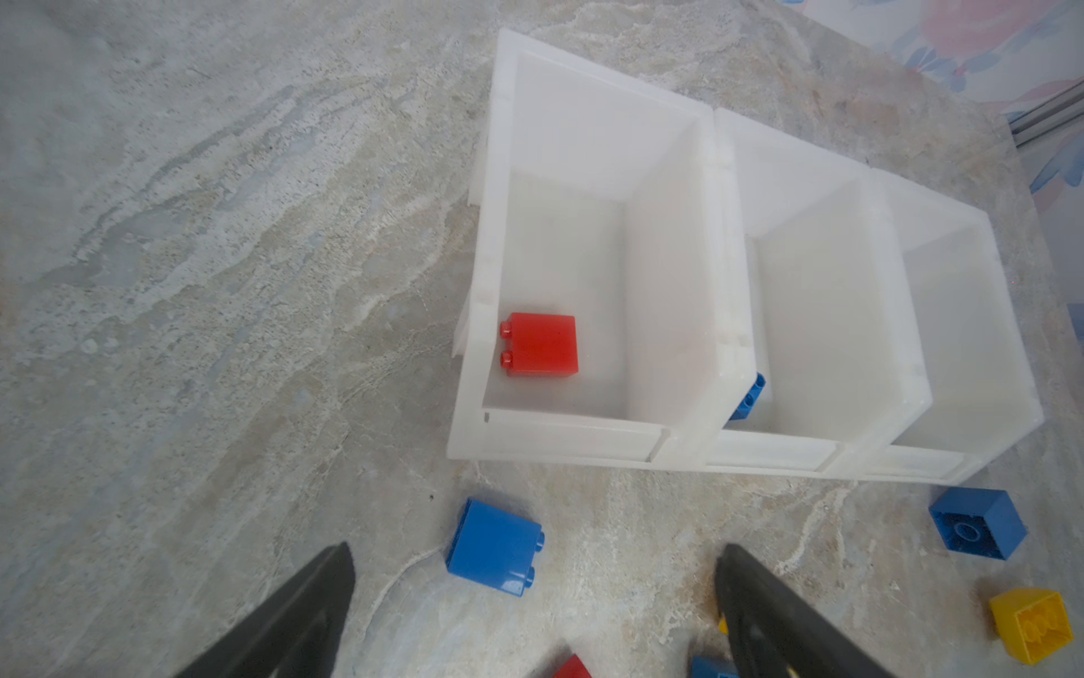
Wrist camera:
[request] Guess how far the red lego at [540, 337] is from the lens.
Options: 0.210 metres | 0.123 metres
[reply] 0.210 metres
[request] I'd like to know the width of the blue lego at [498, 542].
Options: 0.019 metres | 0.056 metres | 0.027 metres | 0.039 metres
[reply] 0.039 metres
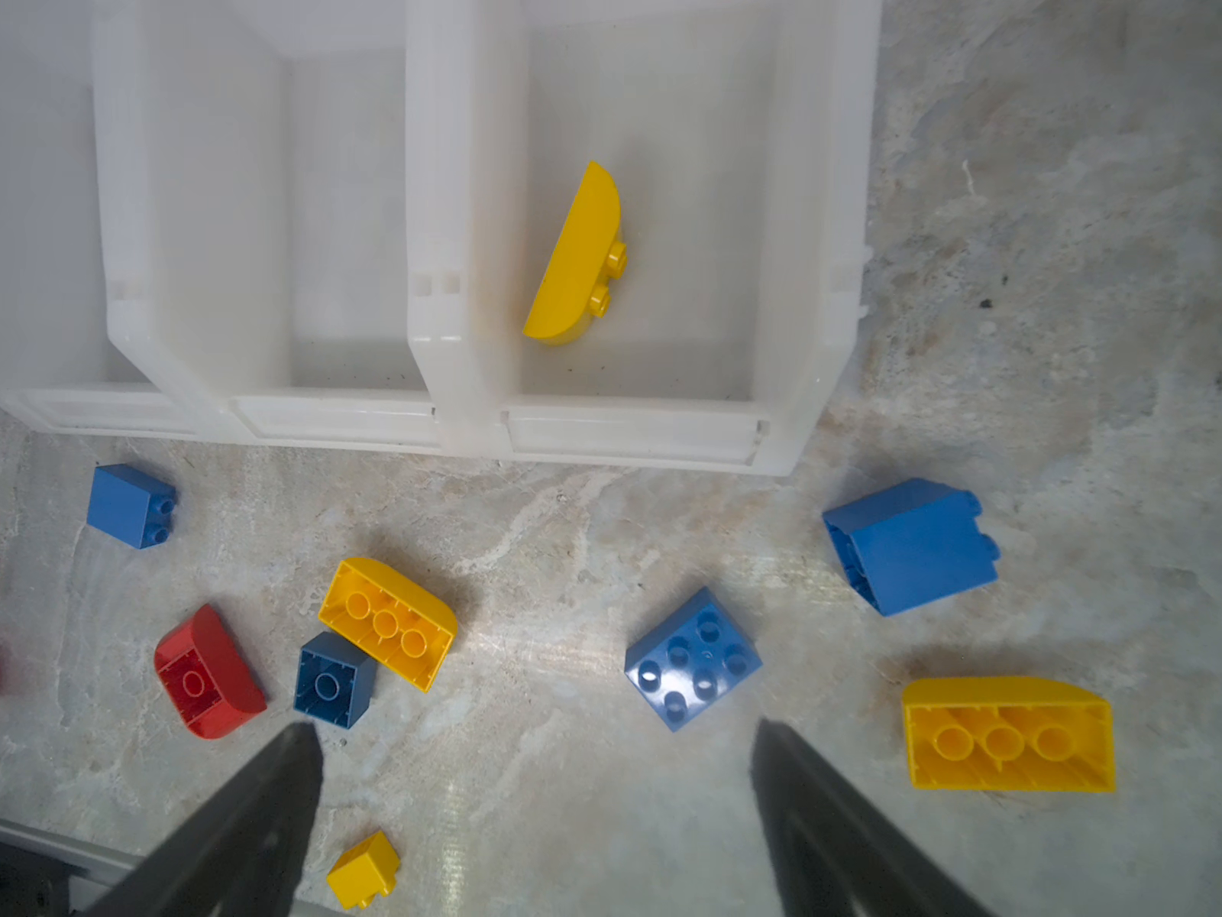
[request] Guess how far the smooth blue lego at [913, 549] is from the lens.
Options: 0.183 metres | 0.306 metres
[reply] 0.183 metres
